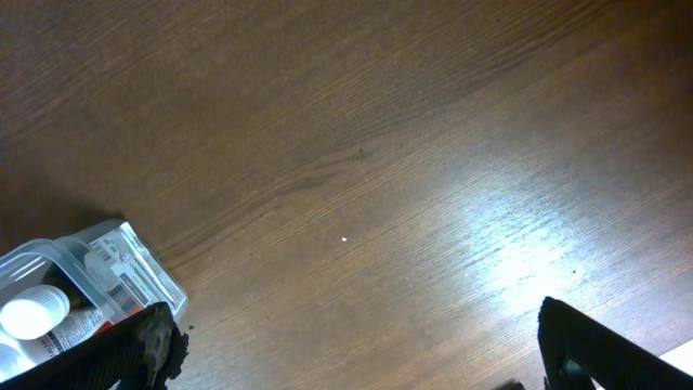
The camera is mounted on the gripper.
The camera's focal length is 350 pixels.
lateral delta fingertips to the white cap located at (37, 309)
Close to 19.5 centimetres to the left.
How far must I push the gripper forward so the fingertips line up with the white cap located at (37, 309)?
It's 9.8 centimetres.
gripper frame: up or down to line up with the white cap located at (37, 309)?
Move down.
